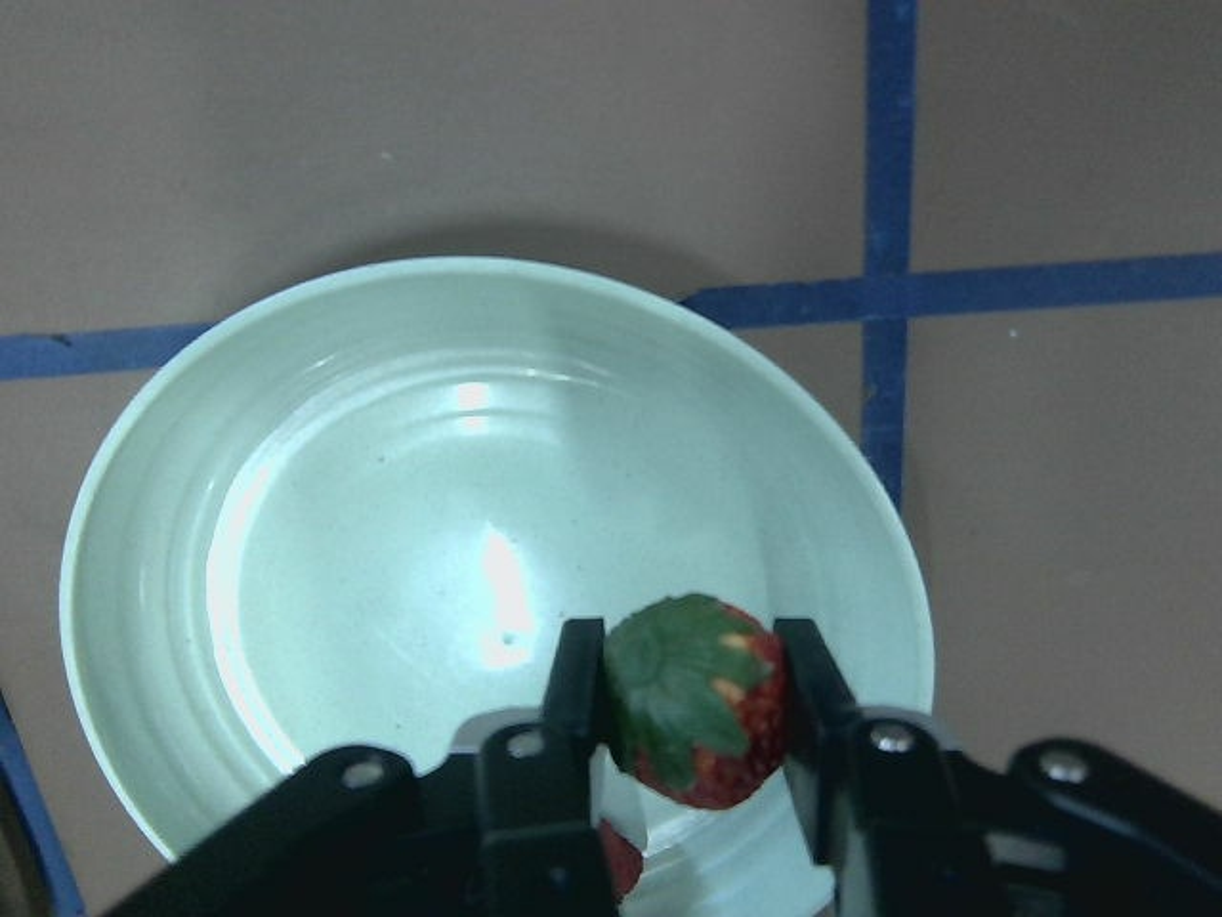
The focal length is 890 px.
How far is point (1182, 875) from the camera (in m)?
0.09
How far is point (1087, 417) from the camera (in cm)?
20.5
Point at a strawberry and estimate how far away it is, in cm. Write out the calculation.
Location: (694, 663)
Opposite edges: (695, 595), (695, 805)
Apparent span = 805 - 595 = 210 px
Actual span ≈ 3.1 cm
Distance = focal length * actual span / apparent span = 890 * 3.1 / 210 = 13.1 cm
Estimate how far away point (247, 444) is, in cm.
19.9
